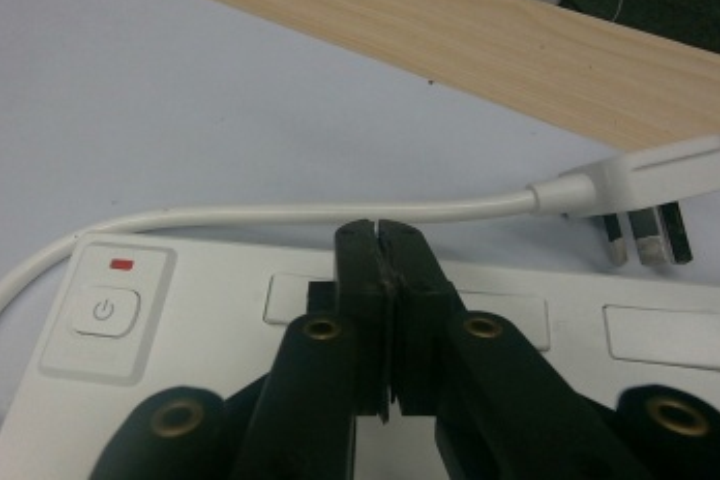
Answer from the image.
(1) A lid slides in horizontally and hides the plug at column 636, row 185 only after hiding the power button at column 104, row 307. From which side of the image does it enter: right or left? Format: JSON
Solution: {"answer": "left"}
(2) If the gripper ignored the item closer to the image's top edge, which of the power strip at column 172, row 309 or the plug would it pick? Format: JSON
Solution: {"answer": "the power strip"}
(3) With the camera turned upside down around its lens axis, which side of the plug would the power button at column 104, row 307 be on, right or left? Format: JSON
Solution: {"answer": "right"}
